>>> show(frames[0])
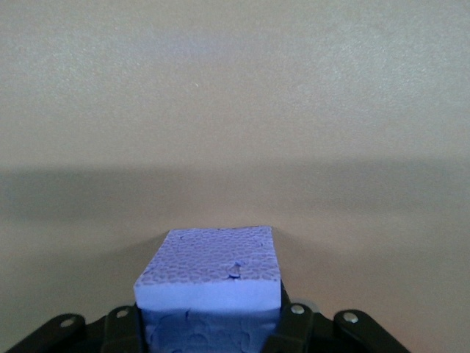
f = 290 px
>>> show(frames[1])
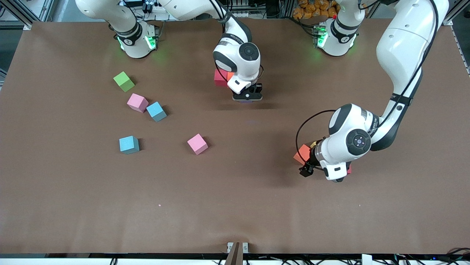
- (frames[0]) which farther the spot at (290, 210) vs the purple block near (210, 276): spot at (290, 210)
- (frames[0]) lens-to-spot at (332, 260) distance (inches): 7
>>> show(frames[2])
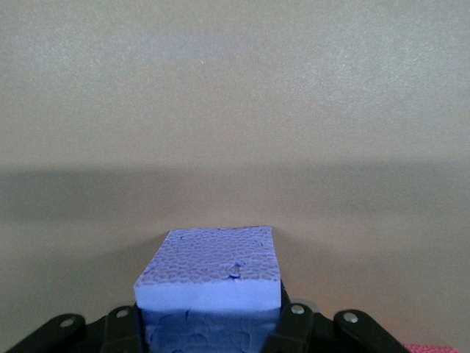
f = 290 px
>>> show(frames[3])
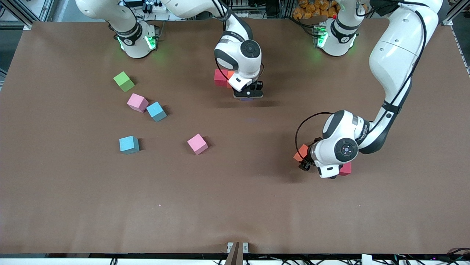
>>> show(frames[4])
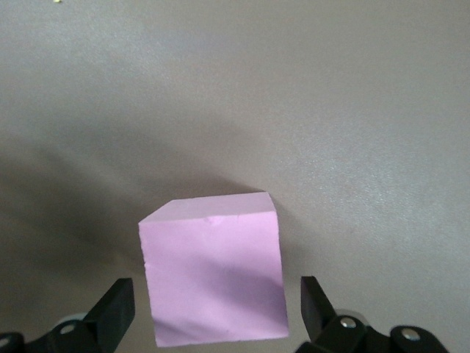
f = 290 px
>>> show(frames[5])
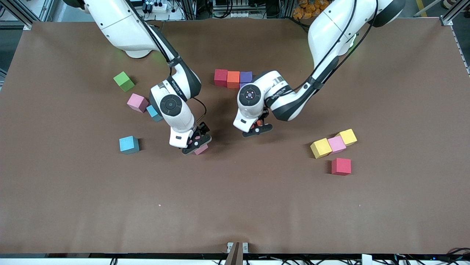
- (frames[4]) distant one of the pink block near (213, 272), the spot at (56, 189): spot at (56, 189)
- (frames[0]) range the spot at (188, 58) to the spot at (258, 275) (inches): 5
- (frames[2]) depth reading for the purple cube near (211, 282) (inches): 4
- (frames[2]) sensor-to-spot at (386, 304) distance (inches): 7
